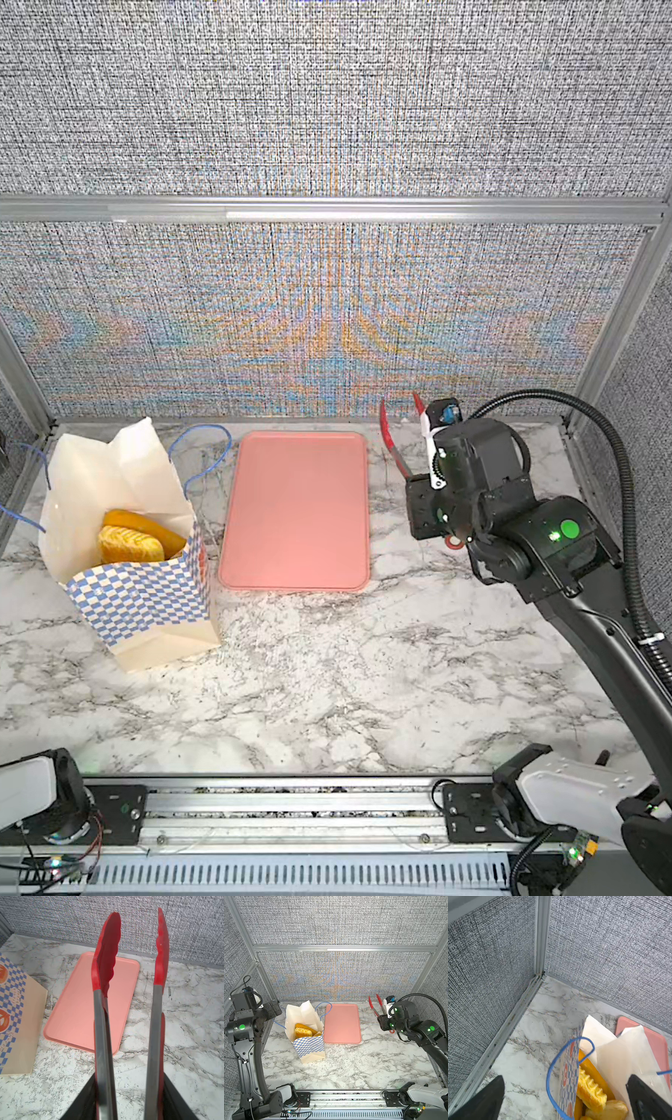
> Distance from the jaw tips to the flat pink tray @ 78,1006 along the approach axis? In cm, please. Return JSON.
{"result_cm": 36.6}
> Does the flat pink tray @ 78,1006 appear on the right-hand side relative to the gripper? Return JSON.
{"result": false}
